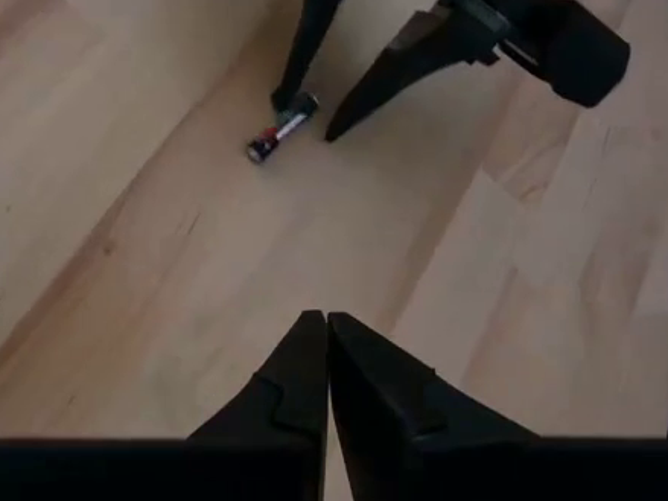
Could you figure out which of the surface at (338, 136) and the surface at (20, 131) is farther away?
The surface at (338, 136)
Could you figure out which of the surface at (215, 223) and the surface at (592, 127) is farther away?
The surface at (592, 127)
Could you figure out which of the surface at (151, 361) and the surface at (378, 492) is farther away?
The surface at (151, 361)
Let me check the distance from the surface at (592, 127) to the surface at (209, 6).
248 mm
